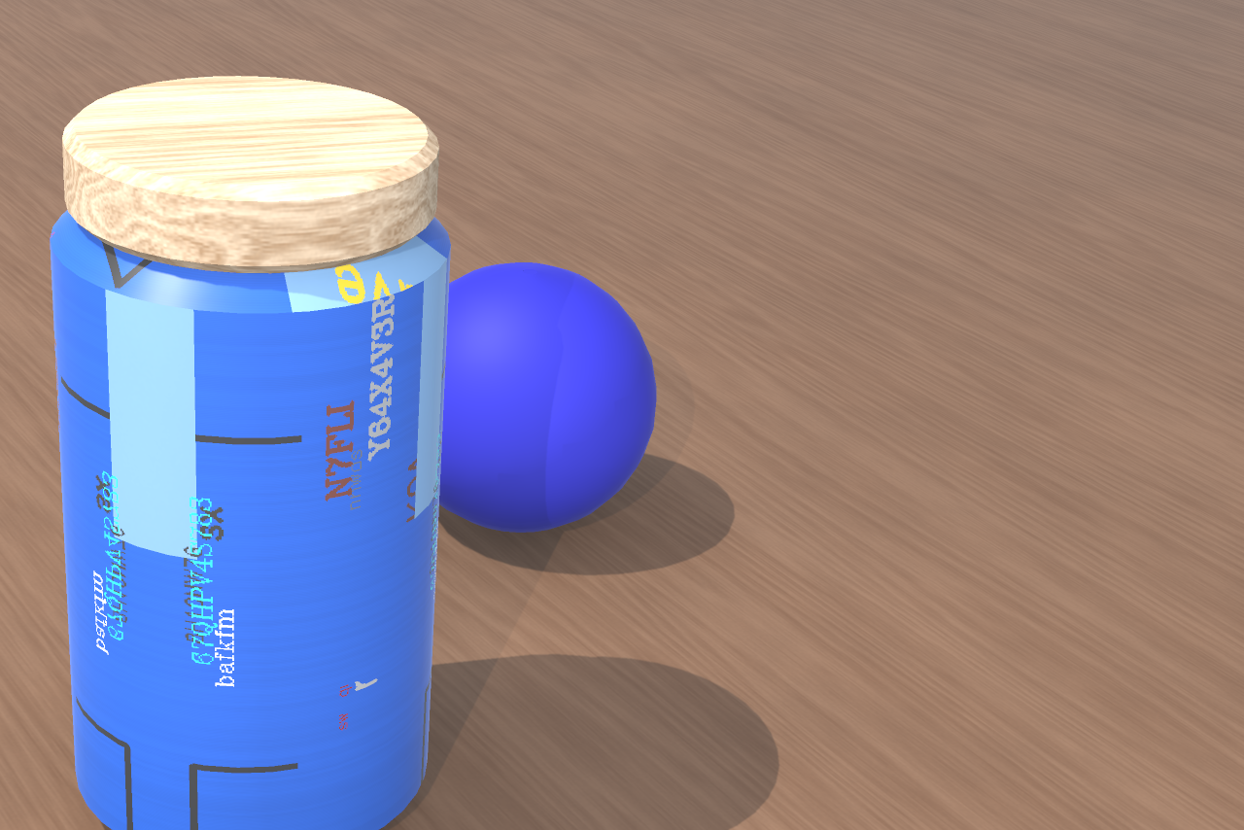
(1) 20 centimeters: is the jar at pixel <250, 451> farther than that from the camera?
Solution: yes
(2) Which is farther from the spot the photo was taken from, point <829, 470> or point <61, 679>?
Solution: point <829, 470>
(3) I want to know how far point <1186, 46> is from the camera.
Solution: approximately 100.4 centimeters
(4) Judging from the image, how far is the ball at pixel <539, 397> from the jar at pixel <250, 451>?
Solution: approximately 13.8 centimeters
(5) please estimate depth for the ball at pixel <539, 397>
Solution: approximately 46.0 centimeters
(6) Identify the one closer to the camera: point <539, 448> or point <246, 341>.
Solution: point <246, 341>
